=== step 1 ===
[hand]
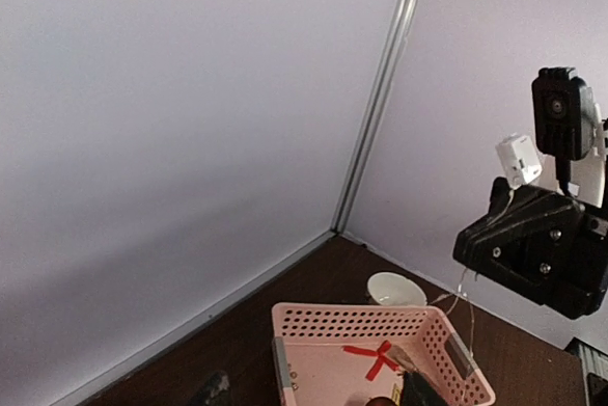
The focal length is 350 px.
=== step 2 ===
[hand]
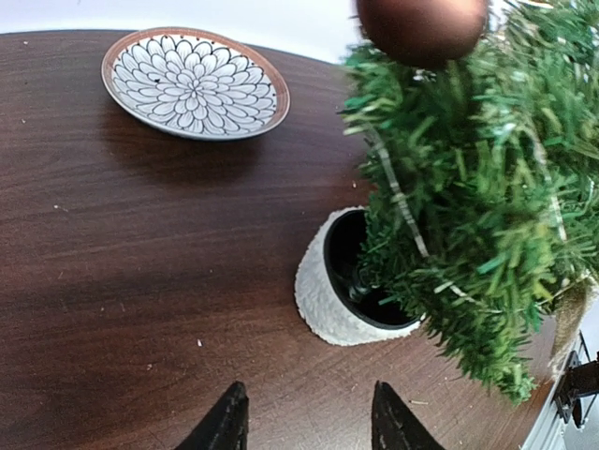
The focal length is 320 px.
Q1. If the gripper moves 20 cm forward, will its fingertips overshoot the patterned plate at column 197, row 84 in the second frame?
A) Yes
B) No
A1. B

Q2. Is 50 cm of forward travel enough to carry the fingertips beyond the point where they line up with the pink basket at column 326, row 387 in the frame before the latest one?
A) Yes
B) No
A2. A

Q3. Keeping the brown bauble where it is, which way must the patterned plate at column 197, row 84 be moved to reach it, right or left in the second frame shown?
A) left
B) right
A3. B

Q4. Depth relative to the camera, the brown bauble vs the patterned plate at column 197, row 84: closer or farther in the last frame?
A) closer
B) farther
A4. A

